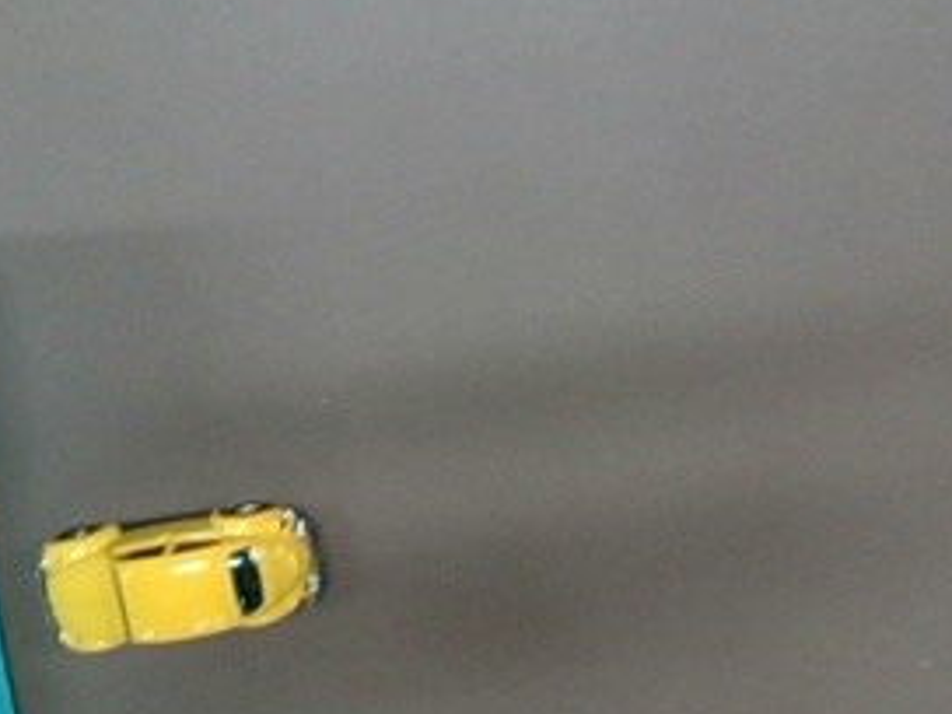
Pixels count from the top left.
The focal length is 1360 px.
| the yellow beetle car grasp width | 1.8 inches. |
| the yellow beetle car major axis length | 4.2 inches. |
